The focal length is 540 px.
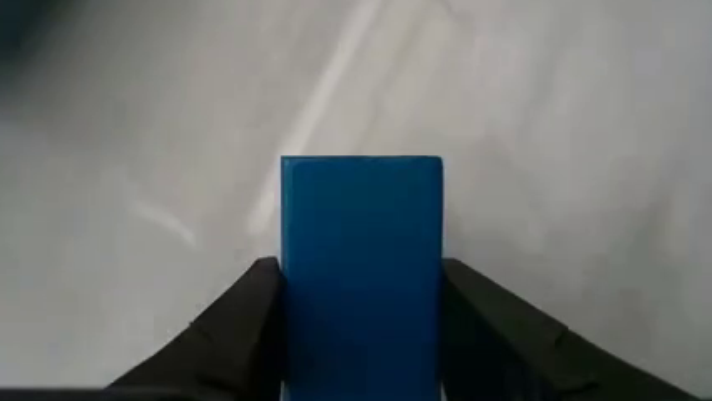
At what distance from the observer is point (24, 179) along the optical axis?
0.488ft

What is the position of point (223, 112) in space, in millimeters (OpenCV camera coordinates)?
(-37, -24, 148)

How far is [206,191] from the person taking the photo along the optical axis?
0.146 m

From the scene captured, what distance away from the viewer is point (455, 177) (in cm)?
14.2

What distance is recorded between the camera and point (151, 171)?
0.147m

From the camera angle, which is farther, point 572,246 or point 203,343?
point 572,246

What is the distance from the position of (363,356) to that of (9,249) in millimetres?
115

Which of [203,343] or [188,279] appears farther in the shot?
[188,279]

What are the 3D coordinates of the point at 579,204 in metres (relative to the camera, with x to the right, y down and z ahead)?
(0.054, 0.001, 0.140)

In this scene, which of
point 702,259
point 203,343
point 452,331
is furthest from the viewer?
point 702,259

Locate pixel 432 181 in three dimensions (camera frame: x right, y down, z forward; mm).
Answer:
(13, -3, 96)

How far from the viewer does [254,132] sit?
0.146 meters

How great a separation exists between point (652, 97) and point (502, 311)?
0.089 m

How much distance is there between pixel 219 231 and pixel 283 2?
66 mm

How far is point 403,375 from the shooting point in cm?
9.5

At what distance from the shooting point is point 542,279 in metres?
0.139

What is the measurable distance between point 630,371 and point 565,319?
0.073m

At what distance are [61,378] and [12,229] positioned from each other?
45 millimetres

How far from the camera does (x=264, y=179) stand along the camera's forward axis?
14.5 cm

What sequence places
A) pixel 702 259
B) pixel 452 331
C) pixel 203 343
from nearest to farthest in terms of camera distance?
1. pixel 203 343
2. pixel 452 331
3. pixel 702 259

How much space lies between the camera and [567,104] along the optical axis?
14.3 cm

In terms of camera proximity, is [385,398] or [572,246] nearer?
[385,398]

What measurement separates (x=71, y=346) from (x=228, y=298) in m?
0.087
